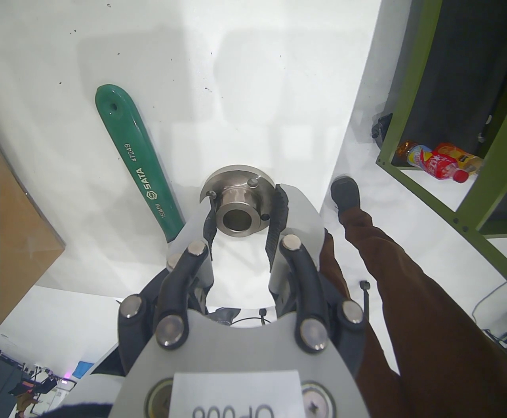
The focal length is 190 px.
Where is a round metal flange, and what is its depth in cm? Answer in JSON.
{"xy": [243, 190], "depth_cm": 12.3}
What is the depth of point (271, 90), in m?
0.097
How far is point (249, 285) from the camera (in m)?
0.202
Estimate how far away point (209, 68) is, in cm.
9.3
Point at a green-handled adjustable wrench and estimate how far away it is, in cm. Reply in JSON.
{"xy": [117, 109], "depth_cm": 10.1}
